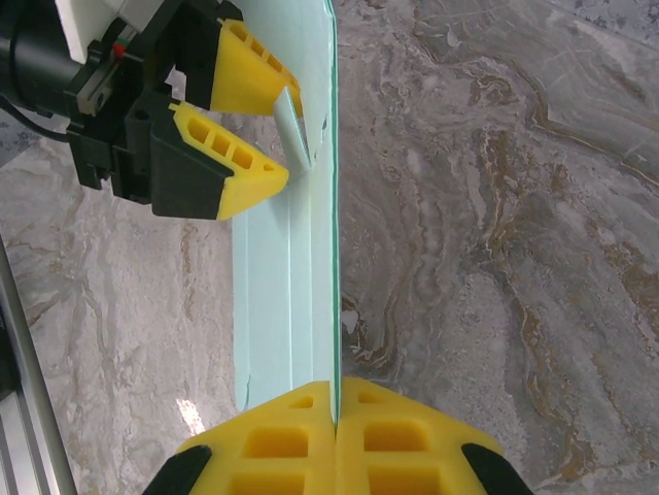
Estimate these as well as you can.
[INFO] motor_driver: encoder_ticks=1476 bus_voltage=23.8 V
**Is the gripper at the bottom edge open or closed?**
Closed, on a thin edge

**Am I right that pixel (117, 176) is closer to the camera than pixel (627, 348), or not?**
yes

**What's the depth of the marbled tabletop @ (494, 206) in this frame? Round it.**
Roughly 38 centimetres from the viewpoint.

**Between pixel (441, 169) and the marbled tabletop @ (494, 206), what's the distance? Round it.**
roughly 7 centimetres

**How far does the camera sit from pixel (597, 253)? Round it.**
Depth: 34 centimetres.

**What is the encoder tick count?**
The encoder tick count is 1476.

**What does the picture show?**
Two grippers with yellow fingers are handling a pale cyan folded card item above a grey-brown marbled surface.

